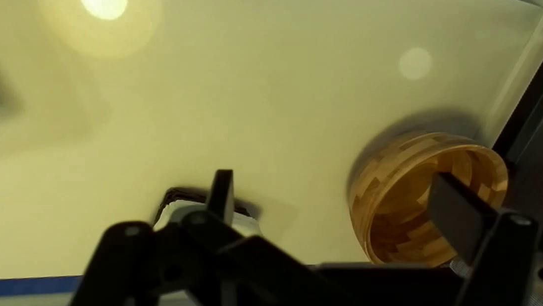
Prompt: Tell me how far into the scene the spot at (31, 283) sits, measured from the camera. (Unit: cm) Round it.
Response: ~68 cm

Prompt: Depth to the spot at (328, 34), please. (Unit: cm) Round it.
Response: ~57 cm

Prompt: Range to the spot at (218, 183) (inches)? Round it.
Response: ~6 in

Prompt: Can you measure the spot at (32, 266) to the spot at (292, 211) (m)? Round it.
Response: ~0.49 m

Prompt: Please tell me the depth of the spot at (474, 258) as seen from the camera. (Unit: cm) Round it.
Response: ~13 cm

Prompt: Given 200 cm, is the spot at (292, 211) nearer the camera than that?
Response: yes

